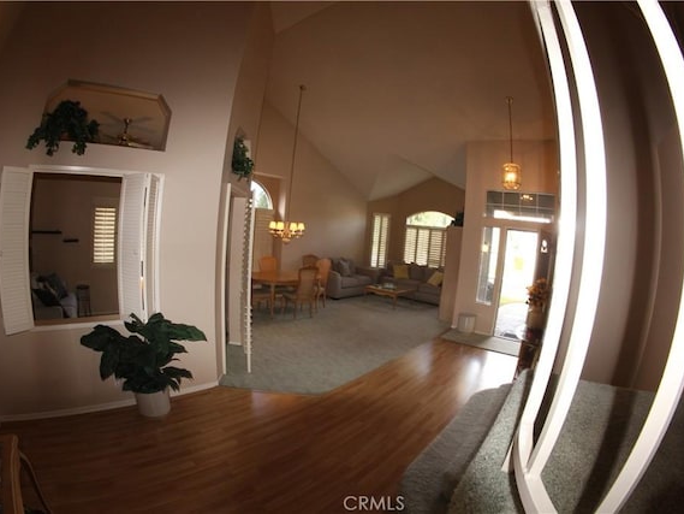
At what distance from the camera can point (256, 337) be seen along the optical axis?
4.61 metres

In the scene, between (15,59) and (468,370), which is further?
(468,370)

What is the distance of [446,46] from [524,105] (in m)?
1.37

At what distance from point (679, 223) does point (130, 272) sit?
3621 millimetres

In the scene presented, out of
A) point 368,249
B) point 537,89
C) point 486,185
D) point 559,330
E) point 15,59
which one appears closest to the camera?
point 559,330

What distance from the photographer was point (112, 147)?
2512mm

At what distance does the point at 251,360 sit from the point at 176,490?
76.4 inches

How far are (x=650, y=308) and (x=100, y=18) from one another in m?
4.22

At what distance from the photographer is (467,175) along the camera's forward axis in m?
5.66

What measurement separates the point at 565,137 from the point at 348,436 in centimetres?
248

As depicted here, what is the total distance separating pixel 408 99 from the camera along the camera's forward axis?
16.7ft

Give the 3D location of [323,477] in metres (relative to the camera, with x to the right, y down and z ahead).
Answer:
(-0.12, 1.45, 2.07)

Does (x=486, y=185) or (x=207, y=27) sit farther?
(x=486, y=185)

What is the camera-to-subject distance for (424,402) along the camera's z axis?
3.13 metres

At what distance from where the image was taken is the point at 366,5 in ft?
12.8

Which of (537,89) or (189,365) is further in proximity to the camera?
(537,89)

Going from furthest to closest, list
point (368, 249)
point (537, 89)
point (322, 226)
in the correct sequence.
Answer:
point (368, 249)
point (322, 226)
point (537, 89)

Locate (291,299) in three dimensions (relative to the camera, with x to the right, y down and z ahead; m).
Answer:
(-0.95, 0.79, 5.86)

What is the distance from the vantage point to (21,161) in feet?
7.36

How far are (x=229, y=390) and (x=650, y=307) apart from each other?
3.30 m

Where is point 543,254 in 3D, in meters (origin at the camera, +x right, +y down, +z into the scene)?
(3.50, -0.04, 5.48)

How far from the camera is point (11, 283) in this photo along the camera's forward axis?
2260 mm

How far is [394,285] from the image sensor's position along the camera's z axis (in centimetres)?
764
